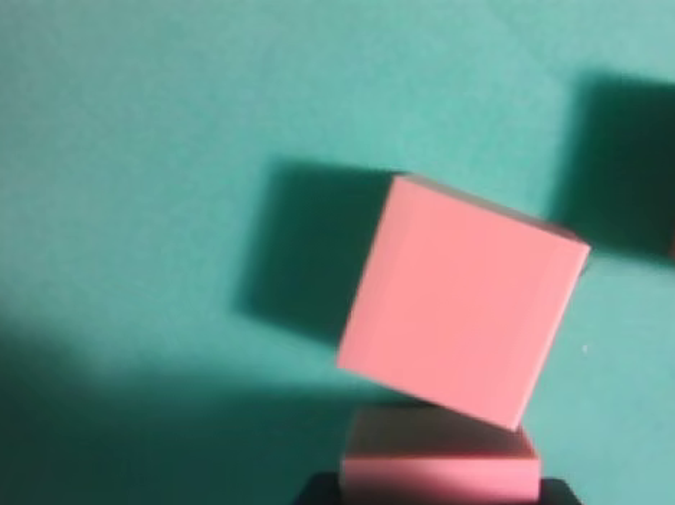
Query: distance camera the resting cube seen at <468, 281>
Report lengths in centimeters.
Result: Somewhere near 10.4 centimeters.
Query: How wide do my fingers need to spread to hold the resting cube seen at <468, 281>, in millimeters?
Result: Roughly 30 millimeters.
